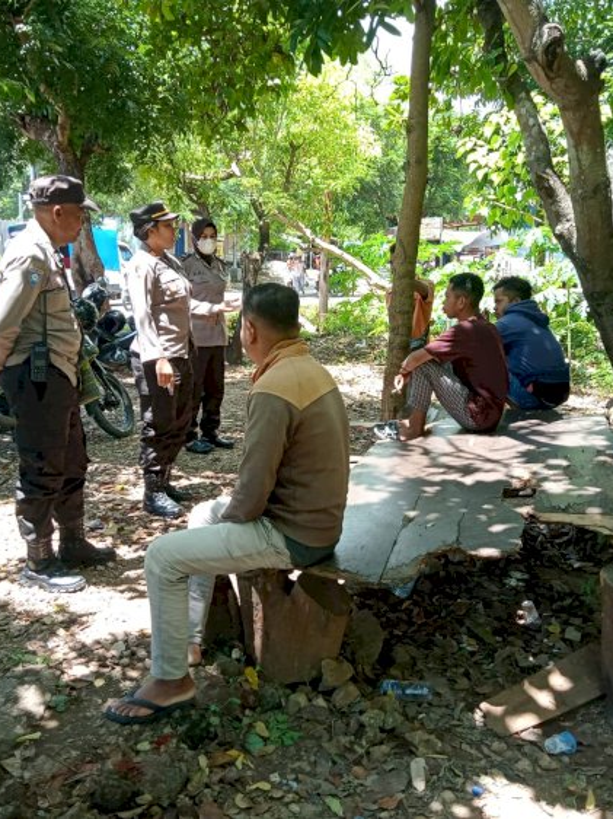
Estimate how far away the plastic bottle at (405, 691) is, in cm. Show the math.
Edge pixels: (379, 688), (432, 692)
Physical size ≈ 21.7 cm
Apparent size = √((432 - 379)² + (692 - 688)²) = 53 px
Focal length ≈ 820 px
Depth = focal length × physical size / apparent size = 820 × 21.7 / 53 = 335.7 cm
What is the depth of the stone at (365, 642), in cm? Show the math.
Edge pixels: (370, 611), (359, 670)
Physical size ≈ 26.0 cm
Apparent size = √((370 - 359)² + (670 - 611)²) = 60 px
Depth = focal length × physical size / apparent size = 820 × 26.0 / 60 = 355.3 cm
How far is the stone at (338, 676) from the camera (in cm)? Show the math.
Edge pixels: (321, 674), (353, 674)
Physical size ≈ 13.0 cm
Apparent size = 353 - 321 = 32 px
Depth = focal length × physical size / apparent size = 820 × 13.0 / 32 = 333.1 cm
